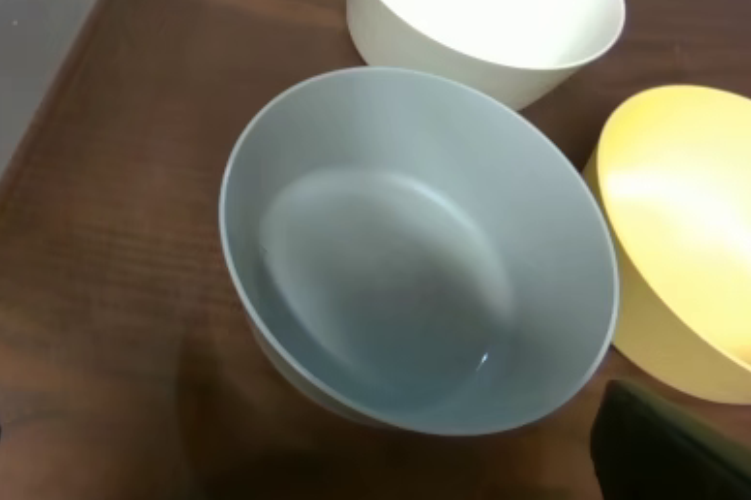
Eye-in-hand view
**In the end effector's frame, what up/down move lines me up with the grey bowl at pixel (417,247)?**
down: 4.4 cm

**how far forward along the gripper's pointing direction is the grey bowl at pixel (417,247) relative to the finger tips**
~13.4 cm

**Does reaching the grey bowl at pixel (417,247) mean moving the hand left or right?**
right

